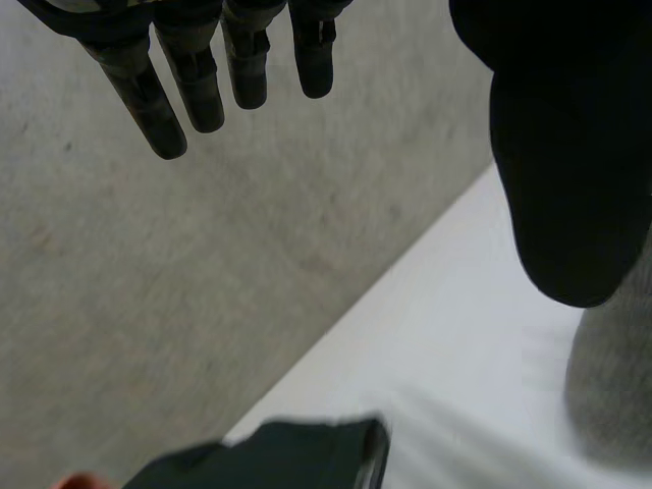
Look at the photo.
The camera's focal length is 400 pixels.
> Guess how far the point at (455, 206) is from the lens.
The camera is 766 mm from the point at (455, 206).
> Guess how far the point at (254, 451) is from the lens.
The camera is 379 mm from the point at (254, 451).
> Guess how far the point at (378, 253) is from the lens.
The camera is 739 mm from the point at (378, 253).
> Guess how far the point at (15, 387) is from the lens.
The camera is 559 mm from the point at (15, 387).
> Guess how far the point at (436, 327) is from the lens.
The camera is 455 mm from the point at (436, 327).
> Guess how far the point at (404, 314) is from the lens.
The camera is 539 mm from the point at (404, 314).
